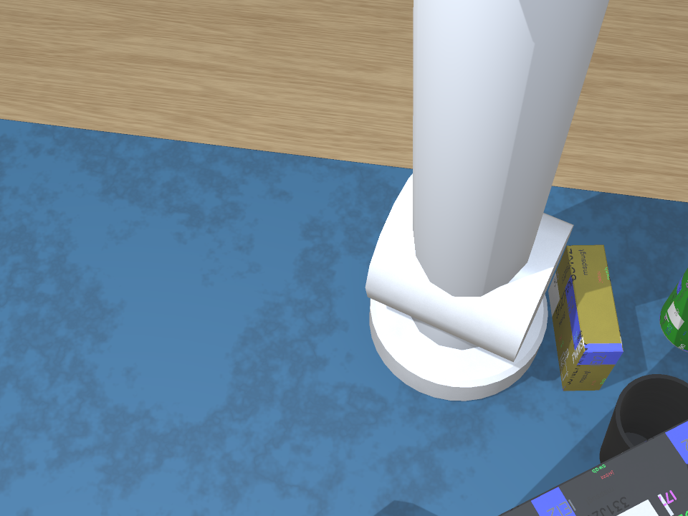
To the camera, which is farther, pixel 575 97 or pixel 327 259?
pixel 327 259

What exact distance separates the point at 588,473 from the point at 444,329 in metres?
0.28

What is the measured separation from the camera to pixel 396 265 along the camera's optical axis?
0.63 metres

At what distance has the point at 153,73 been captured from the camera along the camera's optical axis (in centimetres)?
202.4

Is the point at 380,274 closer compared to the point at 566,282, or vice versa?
the point at 380,274

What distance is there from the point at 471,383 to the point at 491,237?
0.640 feet

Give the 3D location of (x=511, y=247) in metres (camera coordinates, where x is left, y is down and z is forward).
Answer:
(-0.098, -0.006, 0.550)

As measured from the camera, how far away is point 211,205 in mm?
807

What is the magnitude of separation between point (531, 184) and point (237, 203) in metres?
0.38

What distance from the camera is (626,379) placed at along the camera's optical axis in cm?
72.8

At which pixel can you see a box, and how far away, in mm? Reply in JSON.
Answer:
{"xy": [584, 318], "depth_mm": 671}

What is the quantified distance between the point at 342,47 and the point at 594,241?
1367 mm

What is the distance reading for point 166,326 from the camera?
2.458 feet

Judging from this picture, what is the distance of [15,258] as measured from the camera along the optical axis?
30.73 inches

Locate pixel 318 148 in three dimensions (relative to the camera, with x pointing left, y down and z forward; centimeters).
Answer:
(5.2, -22.5, 192.4)

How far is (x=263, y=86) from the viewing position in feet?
6.58

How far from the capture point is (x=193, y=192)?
32.05 inches

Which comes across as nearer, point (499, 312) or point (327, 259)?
point (499, 312)
